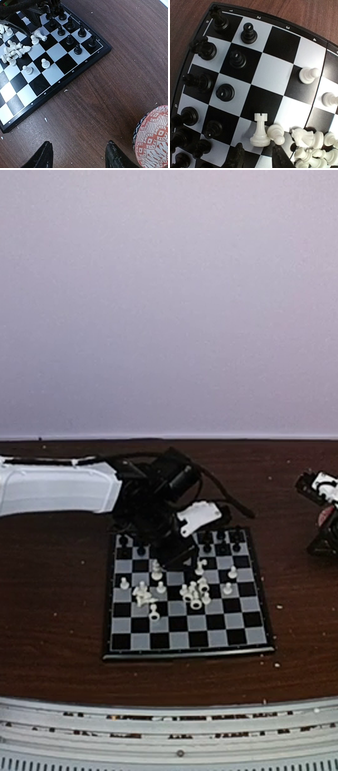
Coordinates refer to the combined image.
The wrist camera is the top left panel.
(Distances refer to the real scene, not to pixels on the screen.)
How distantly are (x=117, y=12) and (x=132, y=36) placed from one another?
0.082 metres

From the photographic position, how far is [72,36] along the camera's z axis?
0.231 meters

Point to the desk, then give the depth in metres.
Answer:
(110, 91), 0.228 metres

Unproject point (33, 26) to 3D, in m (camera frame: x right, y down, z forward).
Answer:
(-0.114, -0.132, 0.233)

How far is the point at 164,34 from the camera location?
0.267m

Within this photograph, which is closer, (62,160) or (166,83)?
(62,160)

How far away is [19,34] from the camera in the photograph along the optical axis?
0.749ft

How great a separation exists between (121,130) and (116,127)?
1.1 cm

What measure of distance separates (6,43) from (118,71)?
258 millimetres

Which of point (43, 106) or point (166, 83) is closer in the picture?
point (43, 106)

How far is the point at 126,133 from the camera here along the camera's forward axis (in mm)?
213

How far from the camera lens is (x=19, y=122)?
0.655 ft

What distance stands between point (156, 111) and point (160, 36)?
0.220 metres

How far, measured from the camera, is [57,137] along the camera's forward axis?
0.206m

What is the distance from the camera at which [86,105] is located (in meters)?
0.221

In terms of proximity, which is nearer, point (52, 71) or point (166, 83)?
point (52, 71)

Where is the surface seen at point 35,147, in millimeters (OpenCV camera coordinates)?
(-94, 127, 199)

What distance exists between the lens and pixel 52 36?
22.9 centimetres
